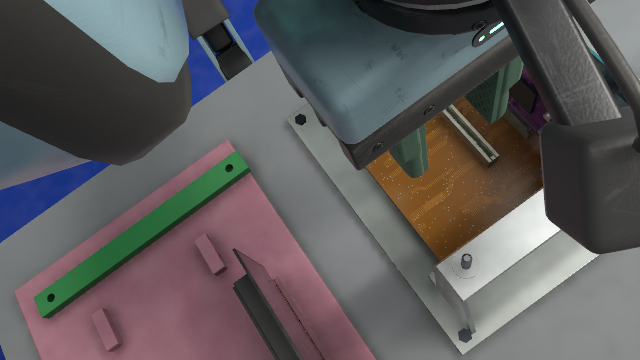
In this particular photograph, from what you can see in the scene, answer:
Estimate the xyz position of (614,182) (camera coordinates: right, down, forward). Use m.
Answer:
(0.055, 0.000, 0.105)

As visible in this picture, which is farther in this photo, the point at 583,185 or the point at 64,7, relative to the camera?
the point at 583,185

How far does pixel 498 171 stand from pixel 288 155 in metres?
0.151

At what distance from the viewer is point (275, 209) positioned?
1.344 feet

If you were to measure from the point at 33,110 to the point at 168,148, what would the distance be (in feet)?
1.233

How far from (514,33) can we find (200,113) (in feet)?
1.174

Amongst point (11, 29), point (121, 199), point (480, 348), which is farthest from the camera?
point (121, 199)

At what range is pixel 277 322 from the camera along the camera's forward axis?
0.309 meters

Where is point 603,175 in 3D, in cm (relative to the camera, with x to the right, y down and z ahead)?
(5.3, -0.1, 10.4)

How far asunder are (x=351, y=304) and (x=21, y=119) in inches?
12.45

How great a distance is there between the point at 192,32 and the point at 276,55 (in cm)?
66.7

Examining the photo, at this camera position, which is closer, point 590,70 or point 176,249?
point 590,70

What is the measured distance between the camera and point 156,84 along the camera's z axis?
0.100 metres

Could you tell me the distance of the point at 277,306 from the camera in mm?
331

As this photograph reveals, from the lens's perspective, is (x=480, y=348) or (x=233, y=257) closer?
(x=480, y=348)

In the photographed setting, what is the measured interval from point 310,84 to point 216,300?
268 mm

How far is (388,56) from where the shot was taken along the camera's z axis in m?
0.150

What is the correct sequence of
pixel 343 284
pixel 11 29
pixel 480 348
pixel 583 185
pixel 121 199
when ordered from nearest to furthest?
pixel 11 29
pixel 583 185
pixel 480 348
pixel 343 284
pixel 121 199

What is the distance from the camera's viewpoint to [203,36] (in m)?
0.831

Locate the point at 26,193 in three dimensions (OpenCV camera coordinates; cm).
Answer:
(-76.5, 3.5, 146.1)

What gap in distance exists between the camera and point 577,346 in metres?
0.339

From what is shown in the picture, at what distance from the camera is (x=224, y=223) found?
1.338 ft

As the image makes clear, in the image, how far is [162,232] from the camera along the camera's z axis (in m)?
0.410
